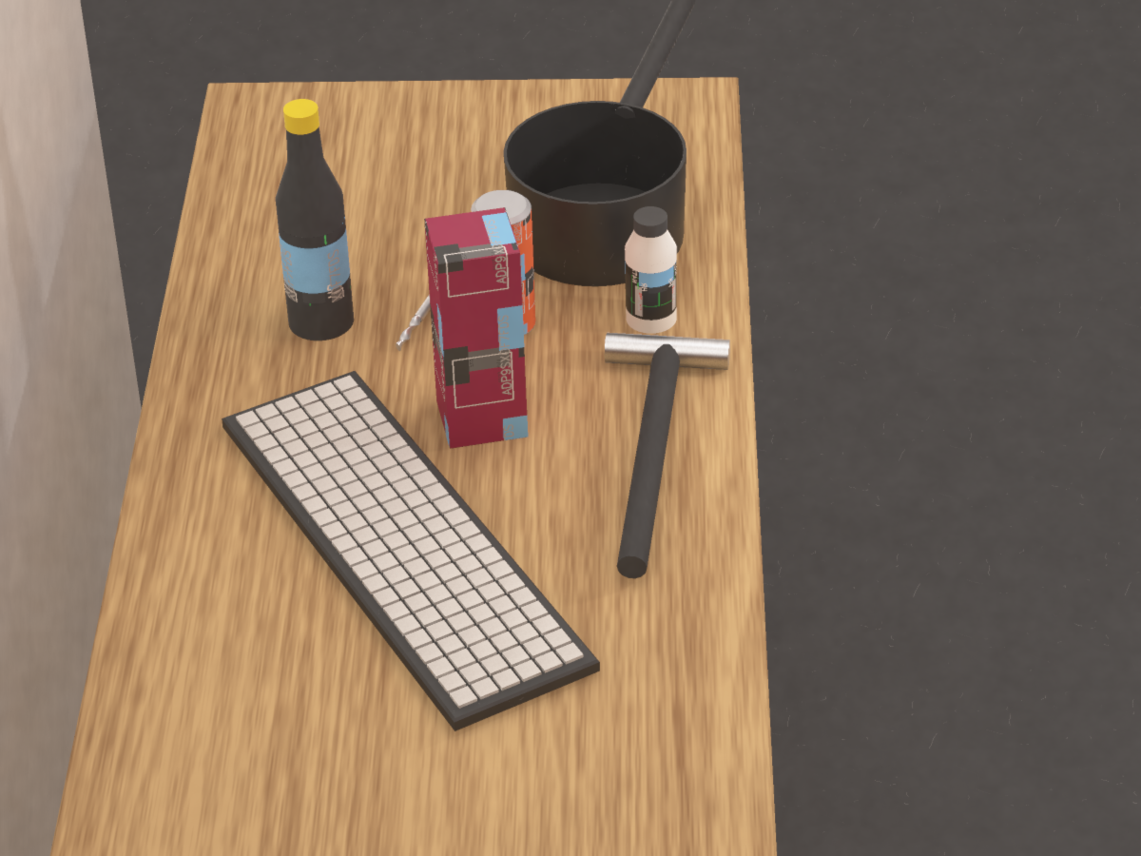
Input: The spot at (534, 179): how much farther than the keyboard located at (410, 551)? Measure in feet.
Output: 1.3
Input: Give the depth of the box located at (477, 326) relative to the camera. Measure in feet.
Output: 8.1
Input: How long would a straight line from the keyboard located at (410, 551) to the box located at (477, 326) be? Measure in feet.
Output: 0.7
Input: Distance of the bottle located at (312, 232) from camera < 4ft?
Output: No.
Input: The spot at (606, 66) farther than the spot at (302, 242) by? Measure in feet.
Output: 6.0
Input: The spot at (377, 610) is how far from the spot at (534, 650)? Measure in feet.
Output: 0.5
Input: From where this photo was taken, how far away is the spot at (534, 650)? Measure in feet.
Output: 7.6
